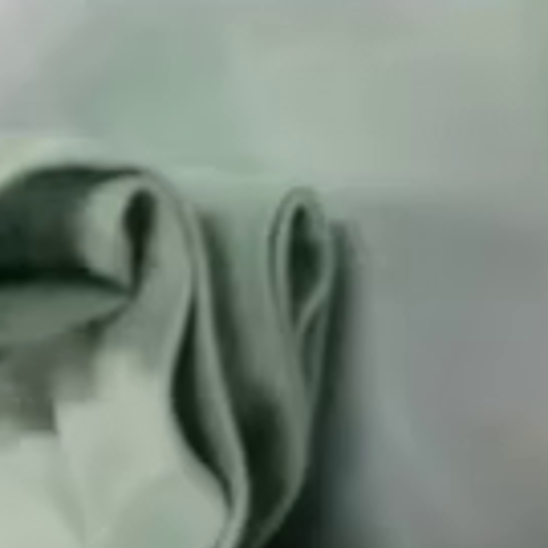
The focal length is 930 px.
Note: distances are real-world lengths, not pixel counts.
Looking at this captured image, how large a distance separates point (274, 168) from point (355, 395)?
3.5cm

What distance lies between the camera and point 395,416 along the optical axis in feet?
0.445

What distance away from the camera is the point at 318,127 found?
130 mm

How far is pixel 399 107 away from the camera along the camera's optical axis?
0.396 feet

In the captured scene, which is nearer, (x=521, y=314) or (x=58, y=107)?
(x=521, y=314)

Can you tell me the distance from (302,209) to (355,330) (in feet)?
0.063

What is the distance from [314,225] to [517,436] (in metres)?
0.039

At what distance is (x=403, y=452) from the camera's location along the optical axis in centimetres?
13.7

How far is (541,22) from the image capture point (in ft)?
0.350

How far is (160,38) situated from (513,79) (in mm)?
57

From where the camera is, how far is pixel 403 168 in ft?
0.403

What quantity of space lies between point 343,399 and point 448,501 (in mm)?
21

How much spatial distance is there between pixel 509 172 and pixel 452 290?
0.017 meters

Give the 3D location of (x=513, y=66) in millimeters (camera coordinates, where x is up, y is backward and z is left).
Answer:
(22, -110, -26)

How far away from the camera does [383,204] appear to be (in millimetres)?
127

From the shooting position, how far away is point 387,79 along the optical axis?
12.1 centimetres

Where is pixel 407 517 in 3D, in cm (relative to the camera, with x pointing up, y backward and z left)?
(-3.6, -14.0, -2.0)

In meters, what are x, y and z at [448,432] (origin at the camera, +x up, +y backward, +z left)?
(-0.022, -0.131, -0.024)

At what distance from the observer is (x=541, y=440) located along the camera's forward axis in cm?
12.1
